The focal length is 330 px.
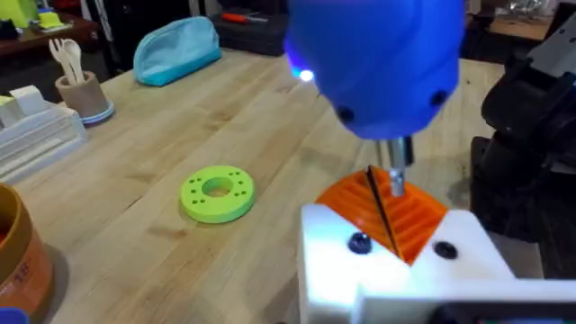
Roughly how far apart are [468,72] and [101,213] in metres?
0.778

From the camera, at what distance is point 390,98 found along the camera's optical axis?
0.083 m

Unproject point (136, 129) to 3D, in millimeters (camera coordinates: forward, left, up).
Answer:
(532, 242, 59)

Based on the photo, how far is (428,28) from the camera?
73mm

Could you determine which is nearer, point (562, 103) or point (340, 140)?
point (562, 103)

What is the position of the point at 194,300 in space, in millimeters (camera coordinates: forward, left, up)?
(304, 84, -125)

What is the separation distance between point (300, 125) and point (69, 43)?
0.393 meters

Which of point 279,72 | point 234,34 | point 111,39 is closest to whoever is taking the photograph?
point 279,72

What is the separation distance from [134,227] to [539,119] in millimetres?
426

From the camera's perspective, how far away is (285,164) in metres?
0.468

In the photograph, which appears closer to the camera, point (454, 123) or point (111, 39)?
point (454, 123)

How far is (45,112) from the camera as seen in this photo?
465 millimetres

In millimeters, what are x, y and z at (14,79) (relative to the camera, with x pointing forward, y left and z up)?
(2526, 2088, 661)

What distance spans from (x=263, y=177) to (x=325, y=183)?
0.275ft

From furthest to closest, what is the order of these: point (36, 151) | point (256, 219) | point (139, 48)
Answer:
point (139, 48) → point (36, 151) → point (256, 219)

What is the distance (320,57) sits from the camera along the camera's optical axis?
0.085 m

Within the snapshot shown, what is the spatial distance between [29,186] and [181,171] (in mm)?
190

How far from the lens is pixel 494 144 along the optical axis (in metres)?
0.398

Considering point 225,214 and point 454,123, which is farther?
point 454,123

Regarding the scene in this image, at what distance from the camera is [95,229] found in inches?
14.48

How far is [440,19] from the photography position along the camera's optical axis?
0.241ft

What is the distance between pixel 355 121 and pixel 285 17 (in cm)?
84.5

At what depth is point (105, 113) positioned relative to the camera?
546 millimetres
